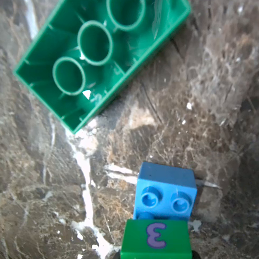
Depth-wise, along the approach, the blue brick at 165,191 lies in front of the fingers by 1.3 cm.
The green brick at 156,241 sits 2.0 cm from the gripper's fingertips.
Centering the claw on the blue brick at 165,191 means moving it 0.5 cm right and 3.2 cm up.
